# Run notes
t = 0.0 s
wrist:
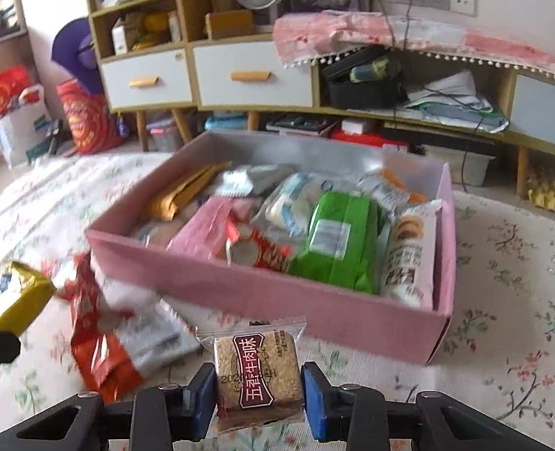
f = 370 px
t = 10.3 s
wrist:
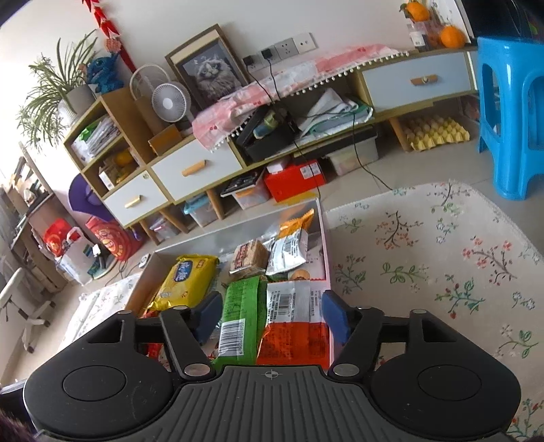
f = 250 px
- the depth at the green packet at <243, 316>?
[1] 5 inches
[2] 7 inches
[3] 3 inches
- 2
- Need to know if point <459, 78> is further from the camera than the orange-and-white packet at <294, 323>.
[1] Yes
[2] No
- 1
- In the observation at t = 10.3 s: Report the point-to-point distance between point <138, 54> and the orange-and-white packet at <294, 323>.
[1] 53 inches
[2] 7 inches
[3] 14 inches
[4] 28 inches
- 1
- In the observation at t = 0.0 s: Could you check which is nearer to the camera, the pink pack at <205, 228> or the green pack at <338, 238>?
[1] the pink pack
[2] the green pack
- 2
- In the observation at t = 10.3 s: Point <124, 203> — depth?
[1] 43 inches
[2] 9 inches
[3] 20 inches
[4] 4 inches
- 1
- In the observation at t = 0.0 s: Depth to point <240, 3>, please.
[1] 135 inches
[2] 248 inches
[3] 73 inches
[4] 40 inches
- 4
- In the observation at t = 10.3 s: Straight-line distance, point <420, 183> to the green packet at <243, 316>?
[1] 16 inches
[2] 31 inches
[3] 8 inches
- 2
